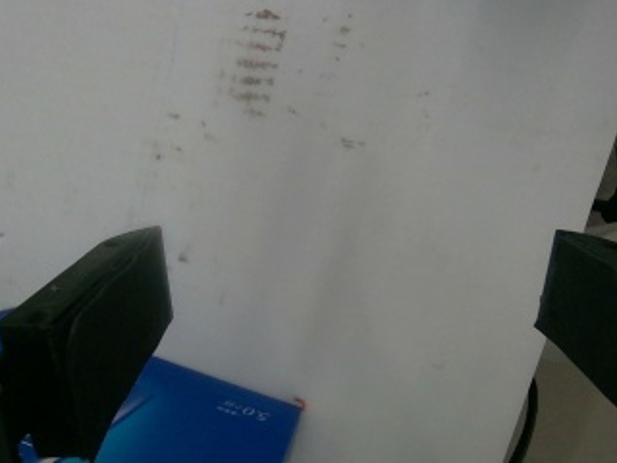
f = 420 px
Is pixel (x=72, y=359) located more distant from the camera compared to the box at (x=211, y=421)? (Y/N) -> N
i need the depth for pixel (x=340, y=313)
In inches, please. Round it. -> ~12 inches
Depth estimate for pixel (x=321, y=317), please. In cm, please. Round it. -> ~29 centimetres
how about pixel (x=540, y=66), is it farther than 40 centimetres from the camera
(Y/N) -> N
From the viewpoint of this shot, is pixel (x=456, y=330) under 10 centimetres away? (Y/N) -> N
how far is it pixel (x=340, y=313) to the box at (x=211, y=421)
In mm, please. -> ~109 millimetres
